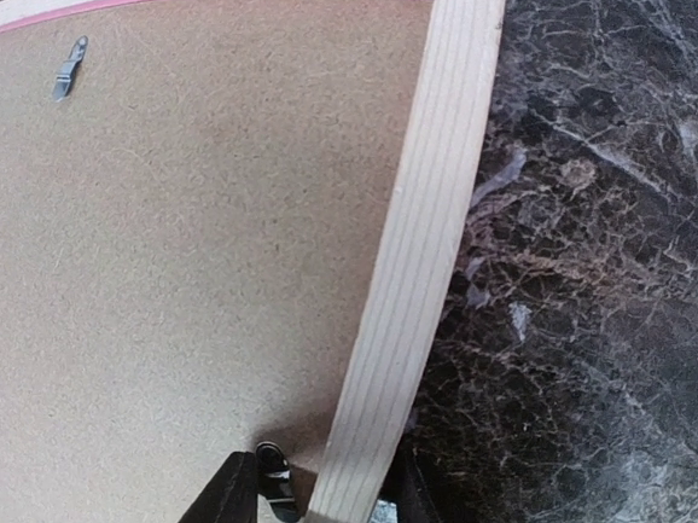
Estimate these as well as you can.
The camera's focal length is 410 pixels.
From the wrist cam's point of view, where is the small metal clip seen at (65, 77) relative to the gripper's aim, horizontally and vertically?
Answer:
left by 93 millimetres / up by 95 millimetres
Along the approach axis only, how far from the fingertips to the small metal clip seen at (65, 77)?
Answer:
approximately 70 millimetres
